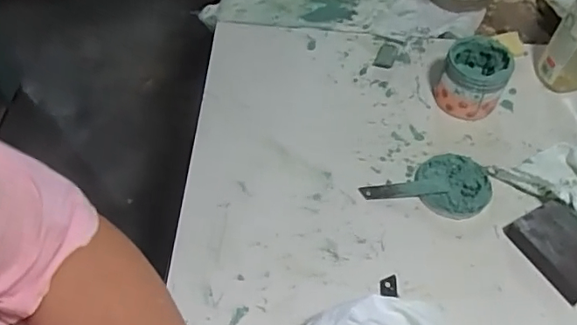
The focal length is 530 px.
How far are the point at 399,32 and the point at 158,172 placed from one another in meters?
1.029

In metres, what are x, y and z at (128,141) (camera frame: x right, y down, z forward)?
(-0.487, -0.065, 1.624)

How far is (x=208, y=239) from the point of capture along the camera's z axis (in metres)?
0.576

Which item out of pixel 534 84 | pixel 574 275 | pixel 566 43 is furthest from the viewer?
pixel 534 84

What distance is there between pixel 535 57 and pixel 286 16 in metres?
0.369

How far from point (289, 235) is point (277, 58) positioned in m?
0.280

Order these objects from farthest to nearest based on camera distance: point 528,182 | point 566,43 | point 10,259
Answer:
point 566,43
point 528,182
point 10,259

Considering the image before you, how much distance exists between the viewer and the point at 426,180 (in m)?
0.624

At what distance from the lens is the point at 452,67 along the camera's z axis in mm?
662

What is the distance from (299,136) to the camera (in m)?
0.669

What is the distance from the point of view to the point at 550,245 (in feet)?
1.879

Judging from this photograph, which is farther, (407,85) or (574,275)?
(407,85)

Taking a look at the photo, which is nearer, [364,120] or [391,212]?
[391,212]

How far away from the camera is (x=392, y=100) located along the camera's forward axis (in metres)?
0.713

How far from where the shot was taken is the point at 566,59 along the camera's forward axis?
695mm

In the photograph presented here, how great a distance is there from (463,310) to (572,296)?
0.114 m

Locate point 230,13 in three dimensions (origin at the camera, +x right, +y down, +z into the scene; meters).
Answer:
(-0.091, -0.233, 0.833)

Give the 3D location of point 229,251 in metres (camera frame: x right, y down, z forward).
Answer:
(-0.064, 0.095, 0.573)

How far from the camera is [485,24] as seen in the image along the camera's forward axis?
33.51 inches

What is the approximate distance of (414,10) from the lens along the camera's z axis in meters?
0.838

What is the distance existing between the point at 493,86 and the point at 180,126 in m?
1.286

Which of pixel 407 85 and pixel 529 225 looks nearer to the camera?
pixel 529 225

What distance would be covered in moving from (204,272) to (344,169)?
20.8 centimetres
